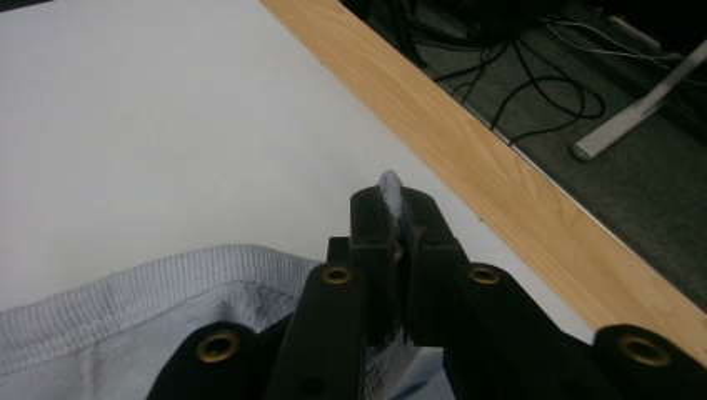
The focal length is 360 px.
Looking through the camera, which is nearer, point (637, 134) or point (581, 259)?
point (581, 259)

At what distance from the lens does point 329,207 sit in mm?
256

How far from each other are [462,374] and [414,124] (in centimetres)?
29.0

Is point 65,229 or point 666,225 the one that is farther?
point 666,225

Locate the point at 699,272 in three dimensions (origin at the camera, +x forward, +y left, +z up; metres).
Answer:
(1.053, -1.012, -0.213)

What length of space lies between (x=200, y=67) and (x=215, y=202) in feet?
0.462

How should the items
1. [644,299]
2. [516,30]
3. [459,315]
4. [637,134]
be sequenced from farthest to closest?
[516,30], [637,134], [644,299], [459,315]

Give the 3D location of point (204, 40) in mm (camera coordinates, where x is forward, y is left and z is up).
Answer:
(334, 138, 147)

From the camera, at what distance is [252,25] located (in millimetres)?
354

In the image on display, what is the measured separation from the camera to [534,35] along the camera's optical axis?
5.216ft

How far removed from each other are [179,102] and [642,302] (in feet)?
1.278

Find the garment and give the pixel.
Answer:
(125, 307)

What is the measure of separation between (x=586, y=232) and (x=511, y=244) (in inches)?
2.77

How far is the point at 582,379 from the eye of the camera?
4.8cm

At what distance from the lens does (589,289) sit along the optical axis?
0.269 metres

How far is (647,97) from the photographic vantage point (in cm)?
129.1

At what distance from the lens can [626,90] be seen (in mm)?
1462

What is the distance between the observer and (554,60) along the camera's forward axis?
4.958ft
